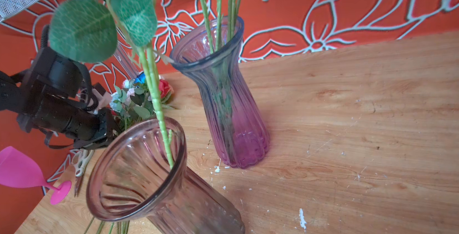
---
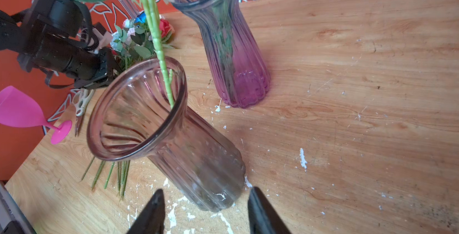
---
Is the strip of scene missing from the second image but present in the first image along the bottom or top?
Top
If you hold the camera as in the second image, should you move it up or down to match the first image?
Up
